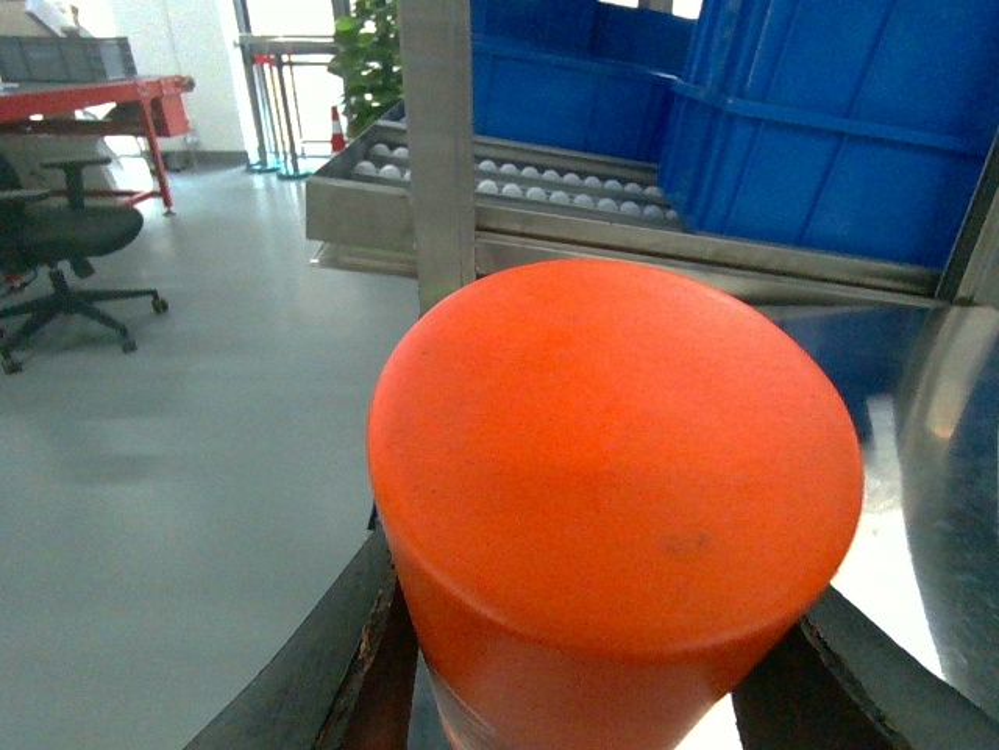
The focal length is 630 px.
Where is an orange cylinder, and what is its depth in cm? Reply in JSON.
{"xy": [609, 500], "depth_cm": 6.0}
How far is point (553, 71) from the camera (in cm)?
110.8
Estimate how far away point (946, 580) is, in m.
0.367
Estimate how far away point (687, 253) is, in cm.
75.5
